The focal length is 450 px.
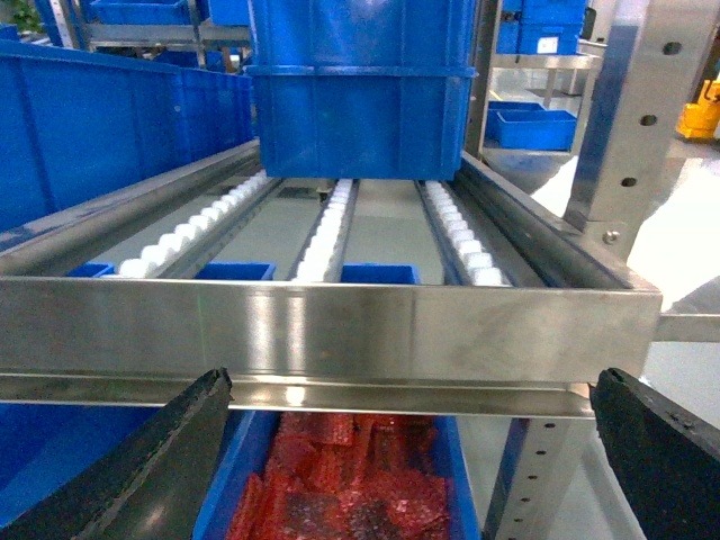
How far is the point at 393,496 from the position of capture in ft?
2.212

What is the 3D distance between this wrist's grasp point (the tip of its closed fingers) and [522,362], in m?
0.211

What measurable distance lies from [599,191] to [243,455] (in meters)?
0.597

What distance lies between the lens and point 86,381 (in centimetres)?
31.2

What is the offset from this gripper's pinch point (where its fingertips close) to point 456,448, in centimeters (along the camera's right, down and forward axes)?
(12.1, 22.9, 57.2)

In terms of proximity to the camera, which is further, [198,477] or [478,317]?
[478,317]

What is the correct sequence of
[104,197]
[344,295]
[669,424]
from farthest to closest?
[104,197], [344,295], [669,424]

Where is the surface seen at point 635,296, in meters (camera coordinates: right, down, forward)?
(0.159, 0.010, 0.270)

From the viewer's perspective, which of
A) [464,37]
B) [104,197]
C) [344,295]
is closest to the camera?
[344,295]

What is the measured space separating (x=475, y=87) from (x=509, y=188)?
18.14 inches

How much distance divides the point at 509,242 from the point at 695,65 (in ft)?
0.805

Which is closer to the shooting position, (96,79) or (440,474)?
(96,79)

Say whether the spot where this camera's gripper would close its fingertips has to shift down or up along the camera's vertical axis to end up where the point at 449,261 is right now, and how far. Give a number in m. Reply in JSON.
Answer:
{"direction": "up", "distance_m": 0.041}

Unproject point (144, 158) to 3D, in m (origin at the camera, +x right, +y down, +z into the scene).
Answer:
(-0.315, -0.171, 0.634)

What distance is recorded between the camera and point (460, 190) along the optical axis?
2.523ft

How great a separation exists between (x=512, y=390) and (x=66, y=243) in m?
0.384

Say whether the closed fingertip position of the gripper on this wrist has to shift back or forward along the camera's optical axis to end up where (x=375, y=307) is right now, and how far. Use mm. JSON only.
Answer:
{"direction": "forward", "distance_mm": 177}

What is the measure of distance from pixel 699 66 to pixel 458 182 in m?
0.469

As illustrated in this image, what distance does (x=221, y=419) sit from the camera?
9.6cm

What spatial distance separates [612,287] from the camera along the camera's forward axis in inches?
11.62

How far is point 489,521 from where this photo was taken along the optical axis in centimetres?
64.3

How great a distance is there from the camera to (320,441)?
785 mm

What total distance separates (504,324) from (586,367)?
0.064 metres

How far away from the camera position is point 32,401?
1.025 feet

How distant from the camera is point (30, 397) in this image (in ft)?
1.024

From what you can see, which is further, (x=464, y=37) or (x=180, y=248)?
(x=464, y=37)

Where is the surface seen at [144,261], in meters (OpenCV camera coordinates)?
(-0.189, -0.015, 0.380)
